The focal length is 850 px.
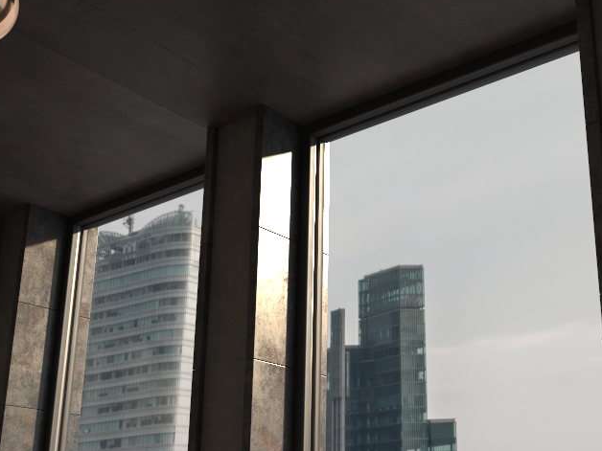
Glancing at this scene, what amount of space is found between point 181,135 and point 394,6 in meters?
1.46

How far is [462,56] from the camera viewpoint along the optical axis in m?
3.56

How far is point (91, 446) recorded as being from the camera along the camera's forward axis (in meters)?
4.63

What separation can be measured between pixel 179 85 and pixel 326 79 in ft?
2.15

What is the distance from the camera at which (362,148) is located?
3910 mm

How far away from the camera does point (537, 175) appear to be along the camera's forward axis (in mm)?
3237

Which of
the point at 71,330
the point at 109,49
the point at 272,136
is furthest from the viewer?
the point at 71,330

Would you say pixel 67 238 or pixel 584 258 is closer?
pixel 584 258

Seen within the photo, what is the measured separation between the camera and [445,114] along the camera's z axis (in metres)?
3.64

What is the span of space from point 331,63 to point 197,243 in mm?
1337

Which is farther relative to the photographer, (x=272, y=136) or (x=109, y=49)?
(x=272, y=136)

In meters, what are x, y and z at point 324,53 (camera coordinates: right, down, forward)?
(0.10, -0.71, 3.59)

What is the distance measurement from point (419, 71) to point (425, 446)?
62.8 inches

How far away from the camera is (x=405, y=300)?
3489 mm

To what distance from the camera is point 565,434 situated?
112 inches

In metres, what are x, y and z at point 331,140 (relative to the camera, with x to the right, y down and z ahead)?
(0.15, -0.40, 4.07)

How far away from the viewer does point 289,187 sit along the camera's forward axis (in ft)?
13.1

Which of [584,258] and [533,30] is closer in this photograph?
[584,258]

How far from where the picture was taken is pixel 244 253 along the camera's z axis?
3836mm

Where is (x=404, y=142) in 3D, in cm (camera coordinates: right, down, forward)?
(46, -37, 375)

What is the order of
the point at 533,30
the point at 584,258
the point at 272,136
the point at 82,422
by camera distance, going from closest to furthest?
the point at 584,258 < the point at 533,30 < the point at 272,136 < the point at 82,422

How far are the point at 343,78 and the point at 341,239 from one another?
0.71 meters

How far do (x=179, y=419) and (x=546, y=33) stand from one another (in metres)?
2.49
